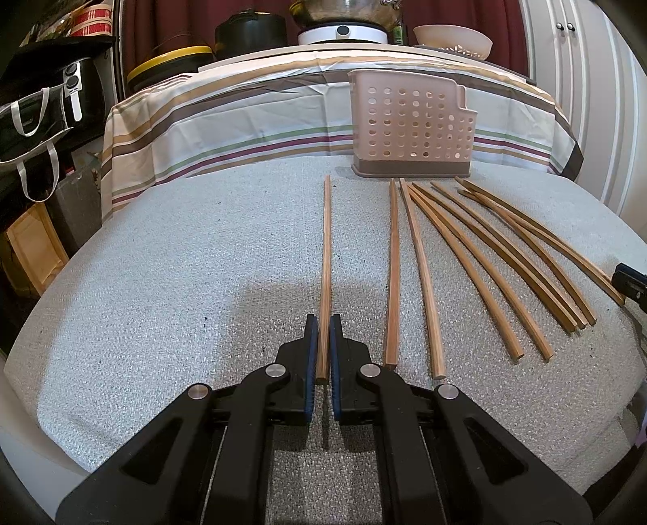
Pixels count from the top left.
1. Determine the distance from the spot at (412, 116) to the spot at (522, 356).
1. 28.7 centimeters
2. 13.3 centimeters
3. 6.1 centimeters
1
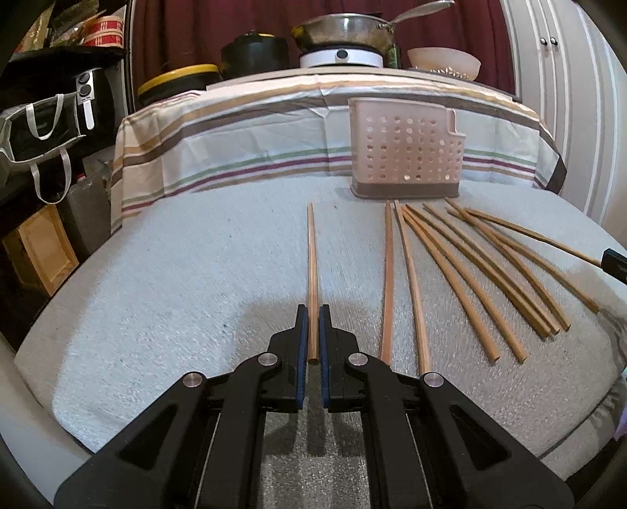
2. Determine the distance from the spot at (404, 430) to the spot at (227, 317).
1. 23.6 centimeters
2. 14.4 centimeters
2
